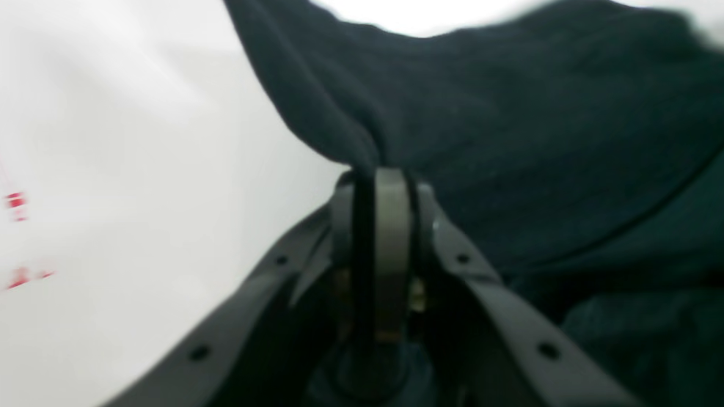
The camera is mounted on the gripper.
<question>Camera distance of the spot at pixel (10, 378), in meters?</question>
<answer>0.222 meters</answer>
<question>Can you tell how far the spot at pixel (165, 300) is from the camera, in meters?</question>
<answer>0.209 meters</answer>
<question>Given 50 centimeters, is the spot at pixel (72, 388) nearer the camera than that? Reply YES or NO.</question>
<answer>YES</answer>
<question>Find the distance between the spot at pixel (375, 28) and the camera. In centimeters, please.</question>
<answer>17.8 centimeters</answer>
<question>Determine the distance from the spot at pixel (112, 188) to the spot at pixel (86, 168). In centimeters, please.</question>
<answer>1.7 centimeters</answer>
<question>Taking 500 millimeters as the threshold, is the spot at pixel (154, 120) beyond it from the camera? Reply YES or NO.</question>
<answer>NO</answer>
